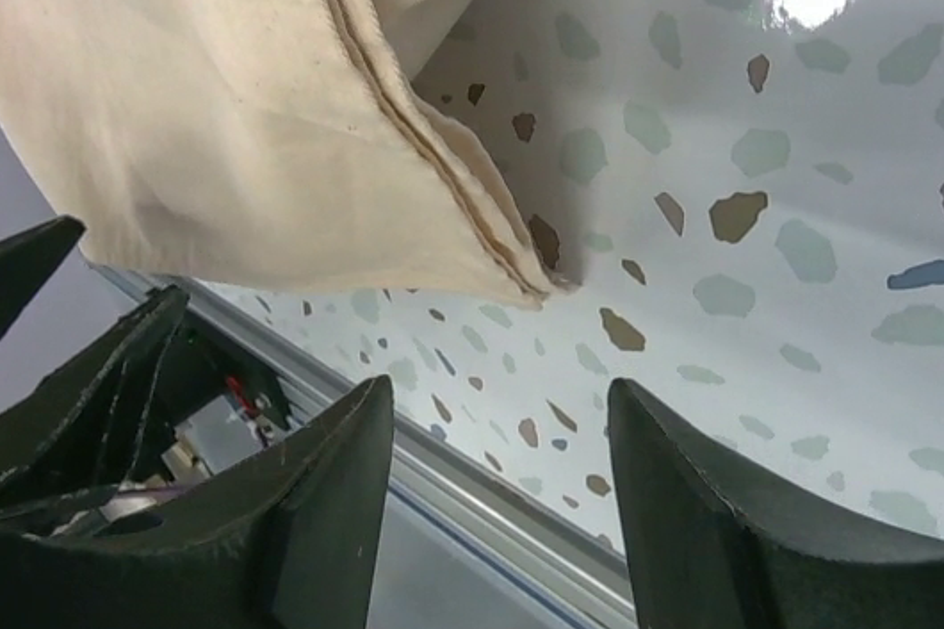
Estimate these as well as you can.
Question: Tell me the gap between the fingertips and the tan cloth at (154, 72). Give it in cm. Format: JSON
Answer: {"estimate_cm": 17.5}

